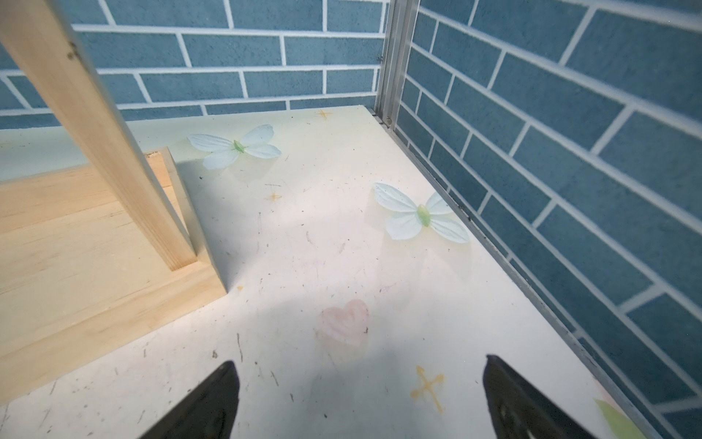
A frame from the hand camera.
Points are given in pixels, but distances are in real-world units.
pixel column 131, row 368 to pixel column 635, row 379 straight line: 38.4 centimeters
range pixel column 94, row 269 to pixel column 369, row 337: 22.0 centimeters
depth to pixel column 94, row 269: 19.2 centimeters
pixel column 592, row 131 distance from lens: 20.7 centimeters
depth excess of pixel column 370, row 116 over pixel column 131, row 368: 27.7 centimeters
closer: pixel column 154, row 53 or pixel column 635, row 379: pixel column 635, row 379
